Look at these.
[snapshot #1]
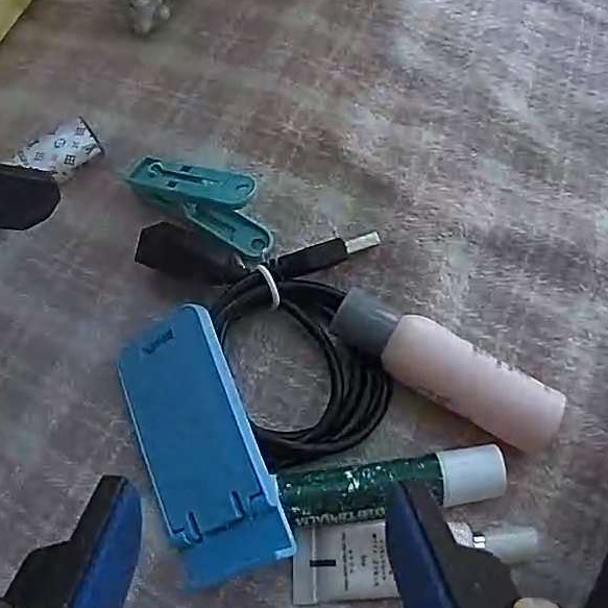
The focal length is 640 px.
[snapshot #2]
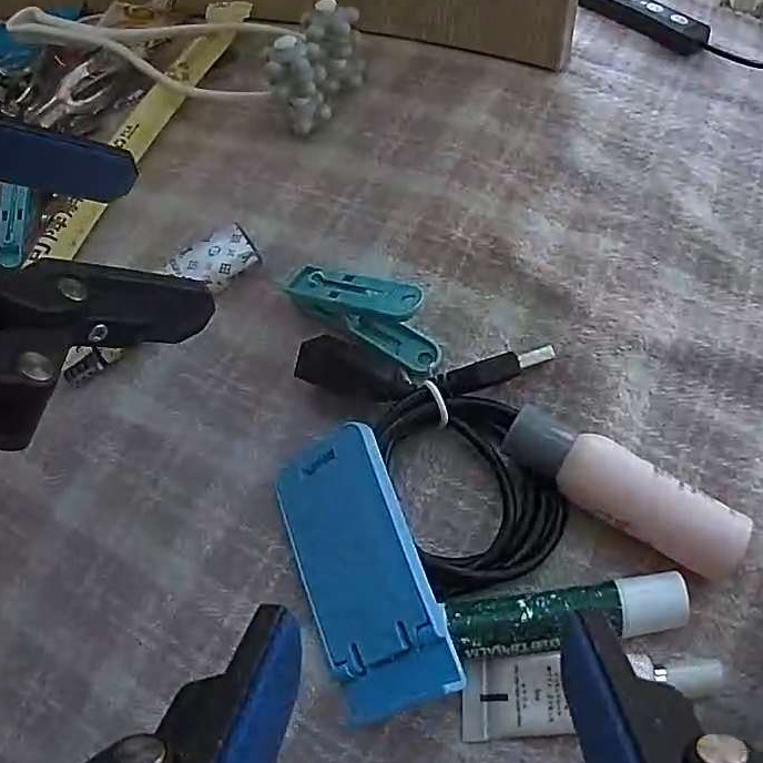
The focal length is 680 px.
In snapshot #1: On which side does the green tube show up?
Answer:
Right.
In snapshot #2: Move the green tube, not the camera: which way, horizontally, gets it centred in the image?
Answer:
Left.
